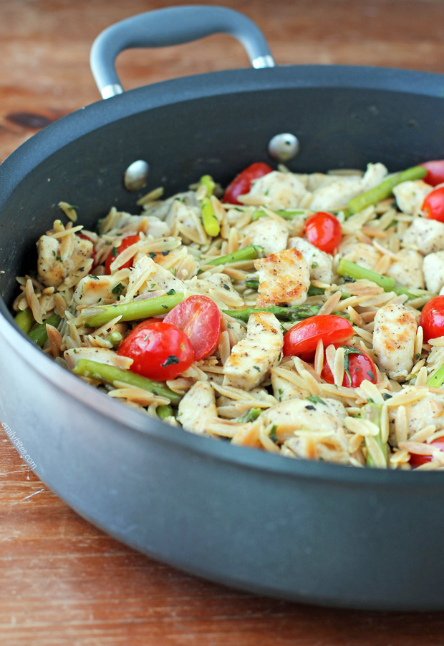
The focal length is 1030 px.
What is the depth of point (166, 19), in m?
0.583
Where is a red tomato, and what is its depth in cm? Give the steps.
Position in the image: (157, 350)
Opposite edges: (123, 341), (193, 360)
Apparent size = √((193 - 123)² + (360 - 341)²) = 73 px
Actual size ≈ 3.2 cm
Distance = focal length × actual size / apparent size = 1030 × 3.2 / 73 = 45.2 cm
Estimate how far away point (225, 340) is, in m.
0.478
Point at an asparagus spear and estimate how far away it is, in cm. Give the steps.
Position in the image: (124, 378)
Opposite edges: (75, 365), (180, 396)
Apparent size = √((180 - 75)² + (396 - 365)²) = 109 px
Actual size ≈ 4.7 cm
Distance = focal length × actual size / apparent size = 1030 × 4.7 / 109 = 44.4 cm
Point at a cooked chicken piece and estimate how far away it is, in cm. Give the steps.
Position in the image: (305, 416)
Opposite edges: (261, 419), (346, 413)
Apparent size = √((346 - 261)² + (419 - 413)²) = 85 px
Actual size ≈ 3.5 cm
Distance = focal length × actual size / apparent size = 1030 × 3.5 / 85 = 42.4 cm
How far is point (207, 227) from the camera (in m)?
0.559
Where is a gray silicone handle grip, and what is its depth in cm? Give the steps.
Position in the image: (172, 35)
Opposite edges: (92, 51), (255, 25)
Apparent size = √((255 - 92)² + (51 - 25)²) = 165 px
Actual size ≈ 9.4 cm
Distance = focal length × actual size / apparent size = 1030 × 9.4 / 165 = 58.7 cm
